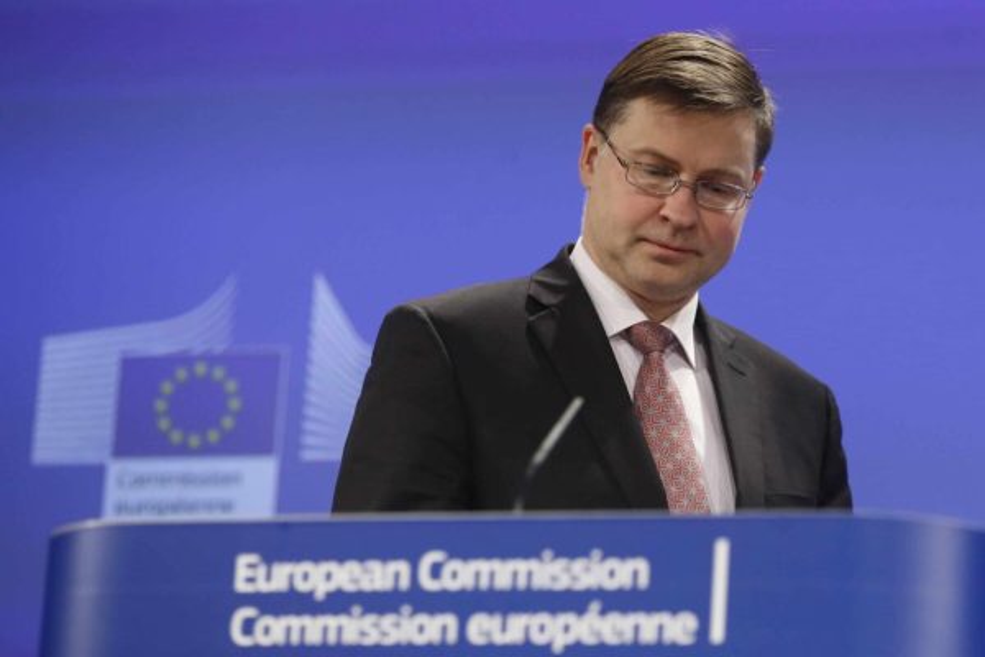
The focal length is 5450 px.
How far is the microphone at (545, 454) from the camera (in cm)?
456.9
